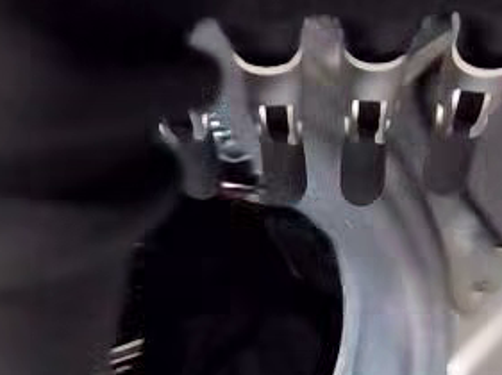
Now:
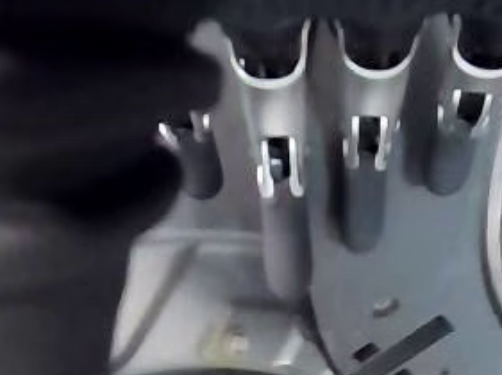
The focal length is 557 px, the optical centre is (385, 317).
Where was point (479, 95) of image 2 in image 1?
on the gripper
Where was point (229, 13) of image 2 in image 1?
on the gripper
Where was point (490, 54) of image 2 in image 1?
on the gripper
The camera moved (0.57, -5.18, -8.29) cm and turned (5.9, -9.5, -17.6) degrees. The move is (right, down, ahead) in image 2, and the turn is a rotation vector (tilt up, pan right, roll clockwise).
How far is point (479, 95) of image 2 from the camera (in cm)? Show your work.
Same point in image 1: it moves with the camera, so can't triangulate
Estimated depth ≈ 12.1 cm
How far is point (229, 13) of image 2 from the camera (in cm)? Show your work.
Same point in image 1: it moves with the camera, so can't triangulate
Estimated depth ≈ 8.5 cm
